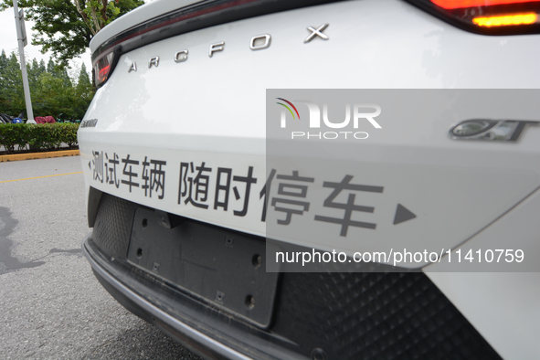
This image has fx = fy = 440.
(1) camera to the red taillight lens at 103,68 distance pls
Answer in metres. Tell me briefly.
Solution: I'd say 1.43 meters.
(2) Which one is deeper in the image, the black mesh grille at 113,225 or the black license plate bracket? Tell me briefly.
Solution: The black mesh grille lies farther out.
